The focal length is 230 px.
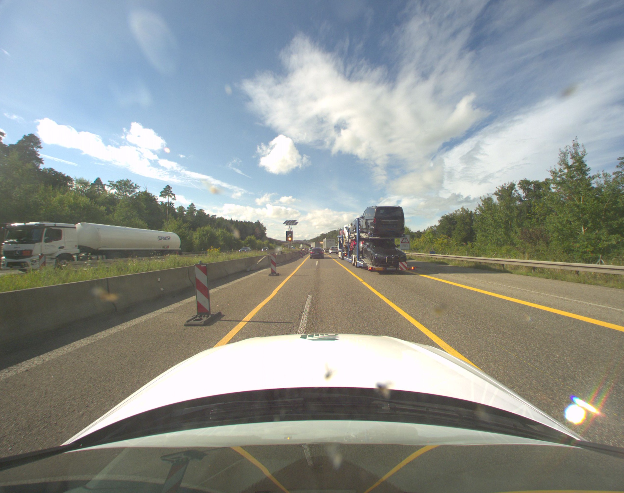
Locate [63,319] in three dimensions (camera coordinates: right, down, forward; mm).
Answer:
(-5063, 1477, 4679)

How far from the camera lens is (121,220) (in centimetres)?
3280

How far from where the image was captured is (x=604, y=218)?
19206mm

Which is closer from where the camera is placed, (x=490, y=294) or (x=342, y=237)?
(x=490, y=294)

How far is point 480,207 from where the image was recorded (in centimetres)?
3258

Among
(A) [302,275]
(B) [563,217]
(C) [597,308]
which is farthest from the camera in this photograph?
(B) [563,217]

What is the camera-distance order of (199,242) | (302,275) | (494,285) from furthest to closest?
(199,242)
(302,275)
(494,285)

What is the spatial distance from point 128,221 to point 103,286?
34.0 meters

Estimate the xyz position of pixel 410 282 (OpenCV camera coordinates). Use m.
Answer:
(3.90, 1.54, 9.70)

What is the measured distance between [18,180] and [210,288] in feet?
174

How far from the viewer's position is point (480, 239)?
34471mm

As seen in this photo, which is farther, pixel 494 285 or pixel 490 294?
pixel 494 285

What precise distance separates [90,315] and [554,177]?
1224 inches

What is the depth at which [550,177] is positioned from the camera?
74.5 ft

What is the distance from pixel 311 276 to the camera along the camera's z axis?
12.2 meters

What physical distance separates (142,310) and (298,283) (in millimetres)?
5447

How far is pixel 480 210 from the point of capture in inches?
1280

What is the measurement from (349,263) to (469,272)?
976cm

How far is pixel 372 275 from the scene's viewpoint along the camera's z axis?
12.2 meters

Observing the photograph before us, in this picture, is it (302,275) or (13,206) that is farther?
(13,206)

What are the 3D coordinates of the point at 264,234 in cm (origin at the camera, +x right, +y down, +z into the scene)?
(-287, -60, 1286)

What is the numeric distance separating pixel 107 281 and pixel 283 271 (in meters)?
9.78

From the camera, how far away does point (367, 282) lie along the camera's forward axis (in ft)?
32.2
